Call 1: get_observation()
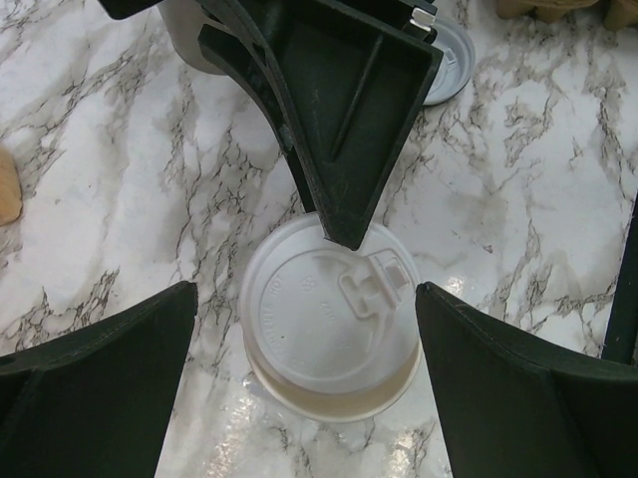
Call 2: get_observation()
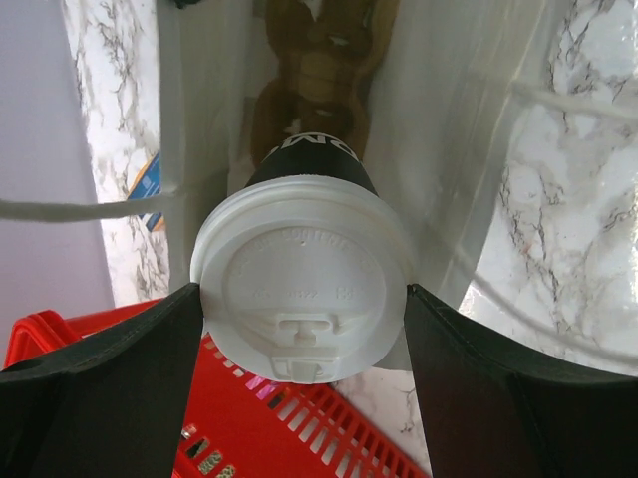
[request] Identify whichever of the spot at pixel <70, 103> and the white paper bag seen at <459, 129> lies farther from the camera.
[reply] The spot at pixel <70, 103>.
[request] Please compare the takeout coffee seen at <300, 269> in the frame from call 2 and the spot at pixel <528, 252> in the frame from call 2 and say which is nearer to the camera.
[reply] The takeout coffee seen at <300, 269> in the frame from call 2.
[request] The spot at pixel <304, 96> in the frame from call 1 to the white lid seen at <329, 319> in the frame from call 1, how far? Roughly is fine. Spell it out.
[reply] Nine centimetres.
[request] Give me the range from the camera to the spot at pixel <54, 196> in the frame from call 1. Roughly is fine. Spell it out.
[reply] Thirty-two centimetres.
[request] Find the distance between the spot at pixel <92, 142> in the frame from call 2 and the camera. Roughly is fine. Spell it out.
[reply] Sixty-one centimetres.
